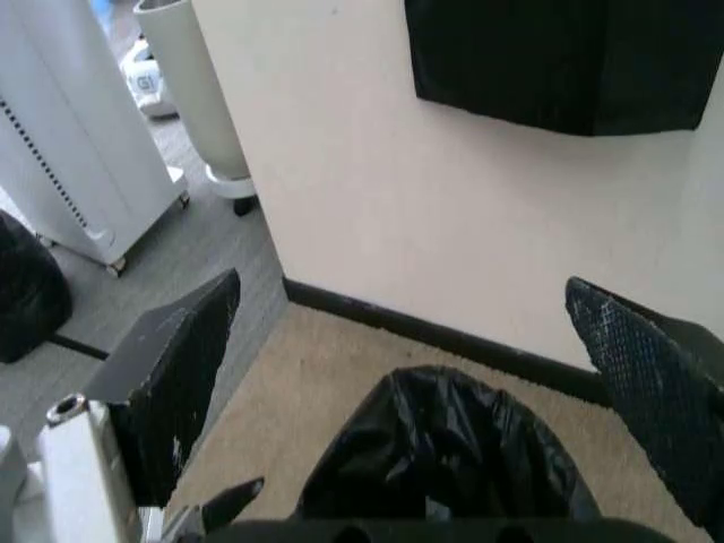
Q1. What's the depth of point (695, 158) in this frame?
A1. ~382 millimetres.

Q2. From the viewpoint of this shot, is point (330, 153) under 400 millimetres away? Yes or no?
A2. No.

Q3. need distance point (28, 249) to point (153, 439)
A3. ~1449 millimetres.

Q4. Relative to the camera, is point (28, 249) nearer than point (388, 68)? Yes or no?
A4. No.

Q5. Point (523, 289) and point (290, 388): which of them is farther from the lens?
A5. Point (290, 388).

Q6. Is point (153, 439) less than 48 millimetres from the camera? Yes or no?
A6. No.

